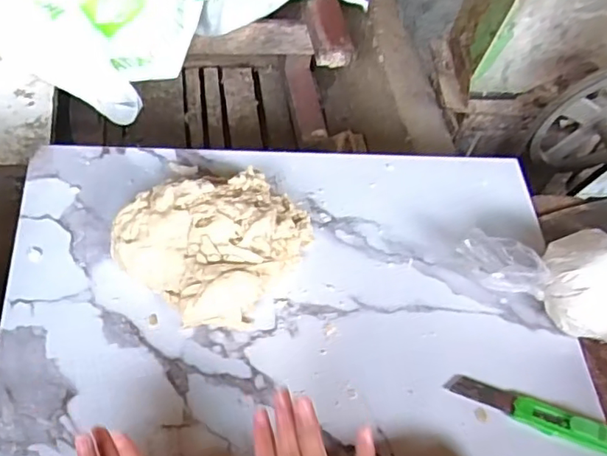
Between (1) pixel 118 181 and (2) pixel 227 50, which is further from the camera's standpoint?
(2) pixel 227 50

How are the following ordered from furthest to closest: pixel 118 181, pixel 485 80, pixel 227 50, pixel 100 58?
1. pixel 227 50
2. pixel 485 80
3. pixel 100 58
4. pixel 118 181

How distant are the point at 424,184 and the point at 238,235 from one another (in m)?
0.224

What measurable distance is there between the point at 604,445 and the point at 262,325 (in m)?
0.284

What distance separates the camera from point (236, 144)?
113.3cm

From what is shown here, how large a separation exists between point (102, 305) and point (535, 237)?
0.412m

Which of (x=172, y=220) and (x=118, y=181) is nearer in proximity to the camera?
(x=172, y=220)

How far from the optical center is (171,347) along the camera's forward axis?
1.456 ft

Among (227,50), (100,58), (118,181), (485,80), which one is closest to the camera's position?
(118,181)

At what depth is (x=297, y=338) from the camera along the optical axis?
472mm

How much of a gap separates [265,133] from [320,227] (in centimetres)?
63.6

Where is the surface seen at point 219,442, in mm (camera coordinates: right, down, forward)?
(-64, 163, 403)

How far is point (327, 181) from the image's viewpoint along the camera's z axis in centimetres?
58.1

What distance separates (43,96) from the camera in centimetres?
86.5

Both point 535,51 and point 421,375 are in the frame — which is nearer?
point 421,375

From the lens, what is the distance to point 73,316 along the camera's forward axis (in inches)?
17.48

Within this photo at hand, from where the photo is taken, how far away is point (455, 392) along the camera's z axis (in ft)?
1.522

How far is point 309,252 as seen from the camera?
20.64 inches

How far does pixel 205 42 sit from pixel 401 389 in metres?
0.804

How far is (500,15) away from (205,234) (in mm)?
627

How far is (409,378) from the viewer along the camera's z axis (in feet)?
1.543

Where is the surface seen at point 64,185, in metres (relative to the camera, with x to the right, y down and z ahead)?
(-0.228, -0.038, 0.522)

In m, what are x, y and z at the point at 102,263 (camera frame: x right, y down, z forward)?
(-0.178, 0.032, 0.478)
